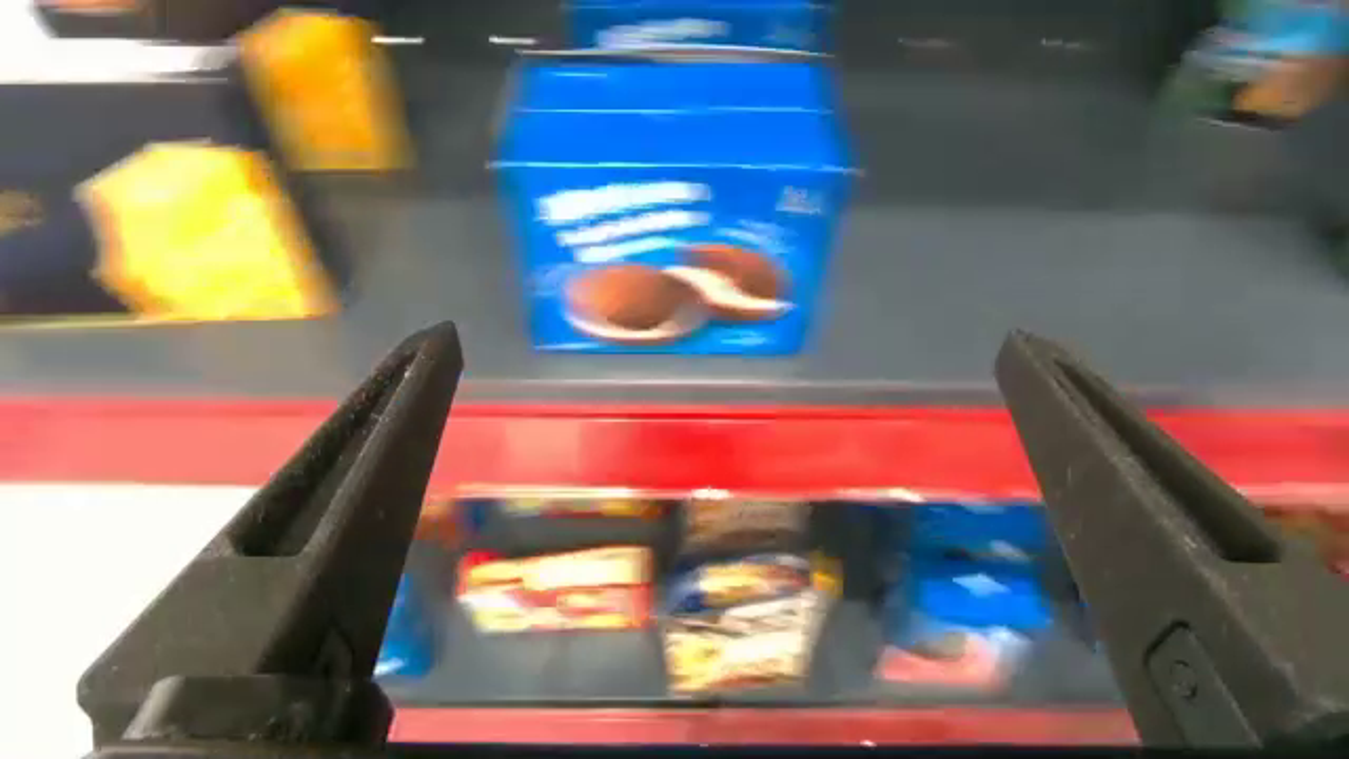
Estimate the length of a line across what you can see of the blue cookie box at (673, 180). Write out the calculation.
Actual size ≈ 10.0 cm
Edge pixels: (673, 64), (673, 351)
Size in pixels = 351 − 64 = 287 px
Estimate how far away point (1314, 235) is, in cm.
33.7
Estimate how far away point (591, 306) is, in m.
0.246
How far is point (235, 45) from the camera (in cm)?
22.7
